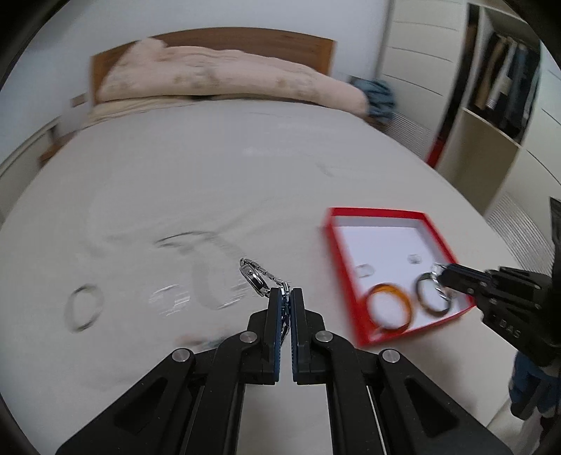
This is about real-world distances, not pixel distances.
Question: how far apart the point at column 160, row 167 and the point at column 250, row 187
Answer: approximately 9.1 in

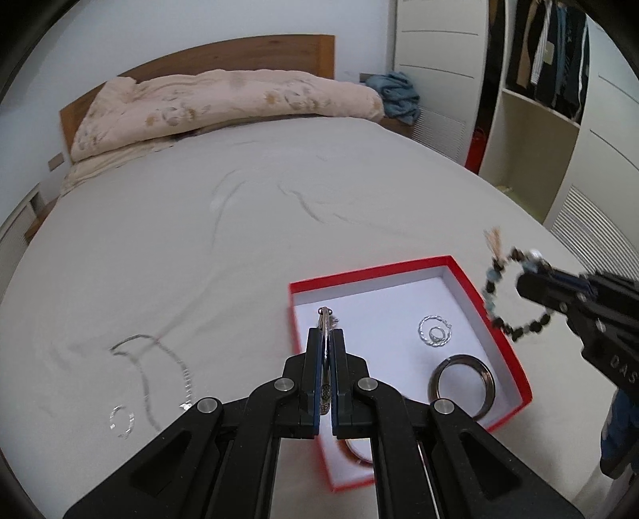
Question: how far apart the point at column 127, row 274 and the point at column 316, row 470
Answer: approximately 15.2 in

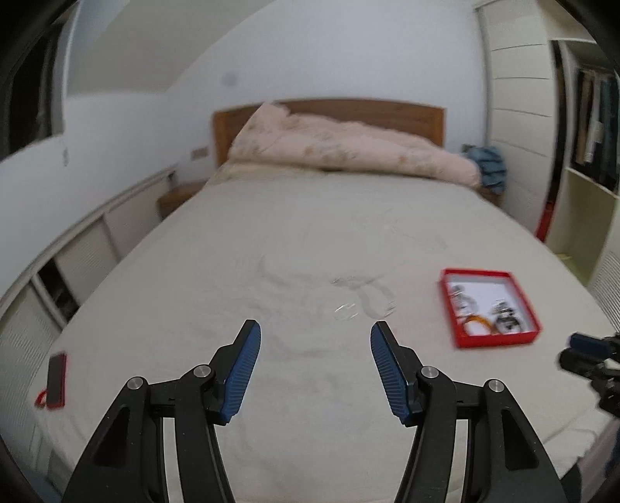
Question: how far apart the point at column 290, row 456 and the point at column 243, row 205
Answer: approximately 37.4 in

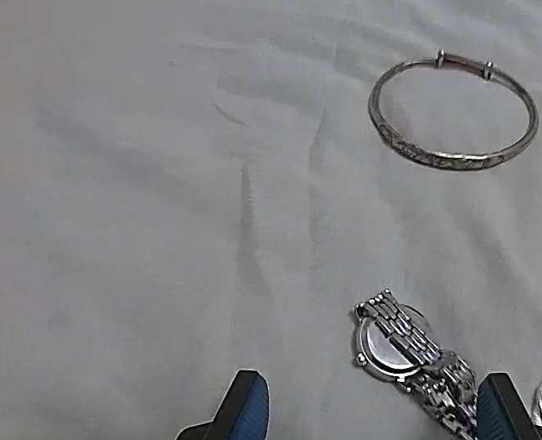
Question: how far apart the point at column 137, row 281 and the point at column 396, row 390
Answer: approximately 3.4 in

